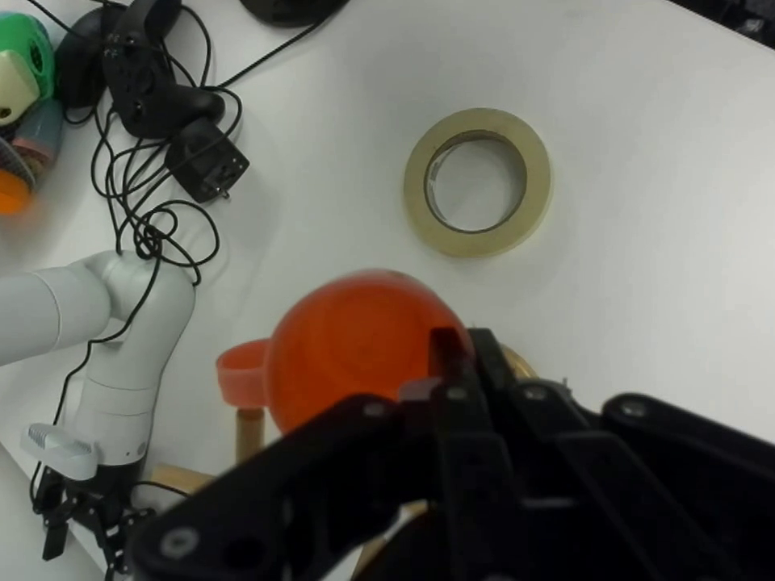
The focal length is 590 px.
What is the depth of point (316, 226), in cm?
53.8
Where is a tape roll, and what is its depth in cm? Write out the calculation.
Position in the image: (474, 123)
Edges: (477, 108), (477, 256)
Size in pixels = 256 − 108 = 148 px
Physical size ≈ 11.5 cm
Depth = focal length × physical size / size in pixels = 590 × 11.5 / 148 = 45.8 cm
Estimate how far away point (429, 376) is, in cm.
16.5
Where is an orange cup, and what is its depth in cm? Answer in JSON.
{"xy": [345, 349], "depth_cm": 17.1}
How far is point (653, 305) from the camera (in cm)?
43.2
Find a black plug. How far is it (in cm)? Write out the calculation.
Position in the image: (215, 166)
Edges: (178, 134), (229, 188)
Size in pixels = √((229 − 178)² + (188 − 134)²) = 74 px
Physical size ≈ 6.5 cm
Depth = focal length × physical size / size in pixels = 590 × 6.5 / 74 = 51.8 cm
